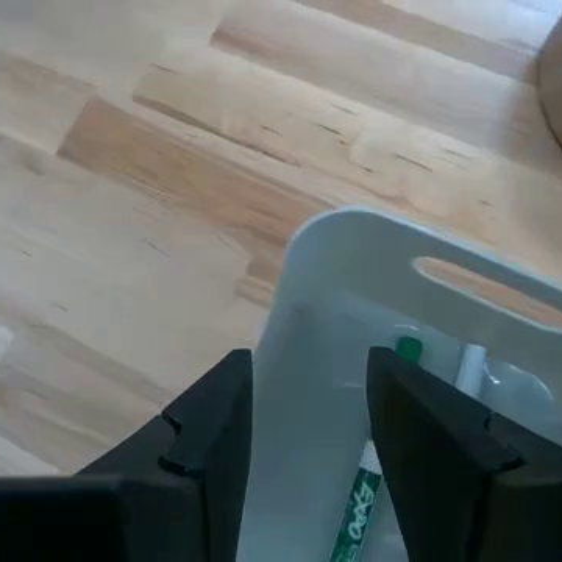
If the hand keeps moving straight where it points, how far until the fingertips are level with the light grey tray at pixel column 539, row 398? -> About 8.8 cm.
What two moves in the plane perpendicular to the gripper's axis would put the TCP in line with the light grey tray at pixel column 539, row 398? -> Right by 10.6 cm; down by 6.7 cm.
